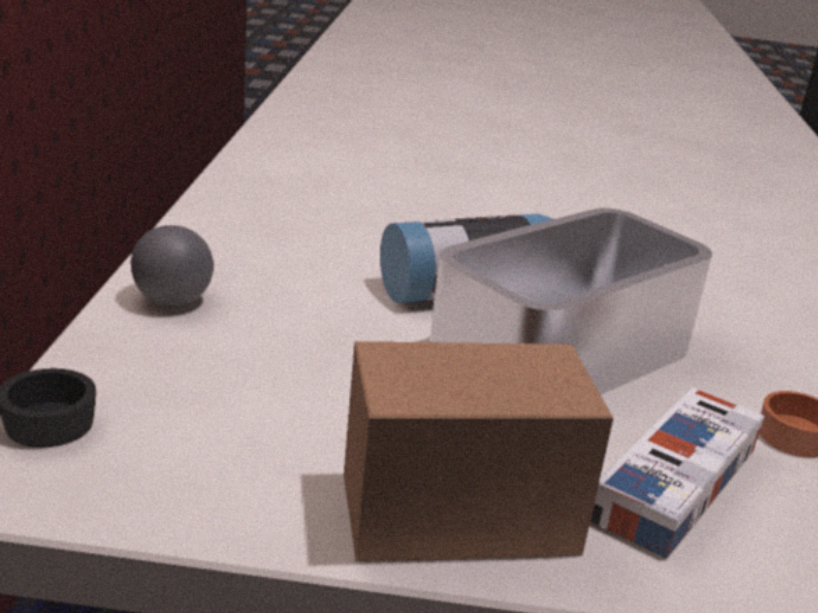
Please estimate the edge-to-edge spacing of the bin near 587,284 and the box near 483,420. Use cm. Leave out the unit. 4.1
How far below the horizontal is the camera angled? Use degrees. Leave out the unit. 27
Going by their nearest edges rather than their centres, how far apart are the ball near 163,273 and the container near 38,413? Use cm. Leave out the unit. 8.6
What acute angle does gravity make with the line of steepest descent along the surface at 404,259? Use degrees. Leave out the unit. 2
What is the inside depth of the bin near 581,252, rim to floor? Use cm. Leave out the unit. 5.3
